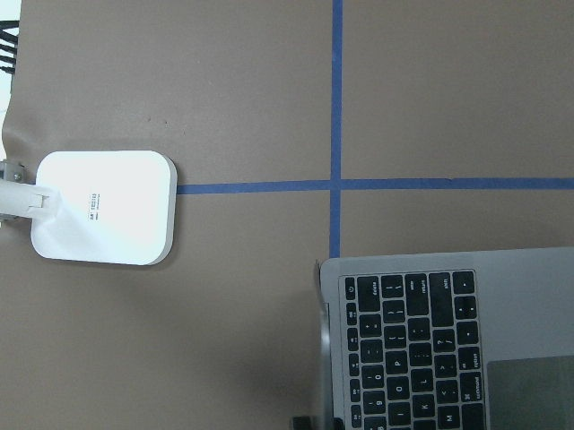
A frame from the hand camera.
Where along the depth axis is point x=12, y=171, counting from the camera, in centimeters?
47.9cm
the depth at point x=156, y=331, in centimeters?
43.3cm
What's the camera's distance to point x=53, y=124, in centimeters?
49.1cm
